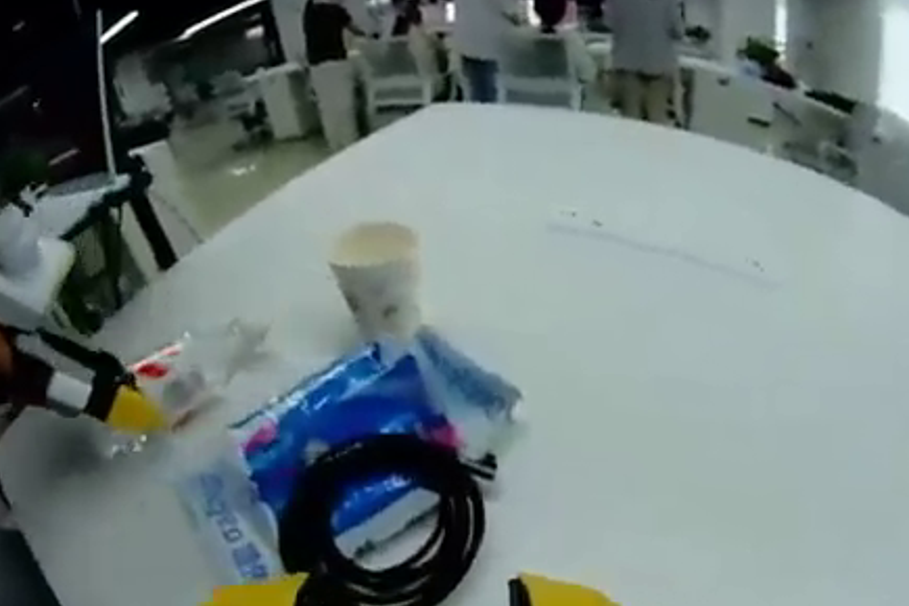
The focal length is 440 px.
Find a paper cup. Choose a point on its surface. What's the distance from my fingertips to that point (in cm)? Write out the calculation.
Where the fingertips would meet: at (438, 550), depth ≈ 12.8 cm
Paper cup: at (373, 258), depth ≈ 31.6 cm
Ahead = object depth - fingertip depth = 31.6 - 12.8 = 18.8 cm
Right of the fingertips ≈ -3.2 cm
Down from the fingertips ≈ -13.8 cm
Distance = √(ahead² + right² + down²) = √(18.8² + (-3.2)² + (-13.8)²) = 23.5 cm
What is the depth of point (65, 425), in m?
0.37
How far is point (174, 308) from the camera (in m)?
0.48
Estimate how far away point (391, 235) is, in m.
0.33
